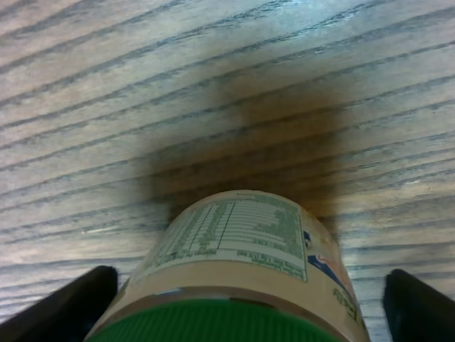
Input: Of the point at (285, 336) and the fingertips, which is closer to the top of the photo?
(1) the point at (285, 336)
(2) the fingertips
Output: 2
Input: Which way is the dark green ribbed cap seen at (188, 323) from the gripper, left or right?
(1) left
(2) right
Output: 1
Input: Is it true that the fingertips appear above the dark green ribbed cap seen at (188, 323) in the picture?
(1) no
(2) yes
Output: 2
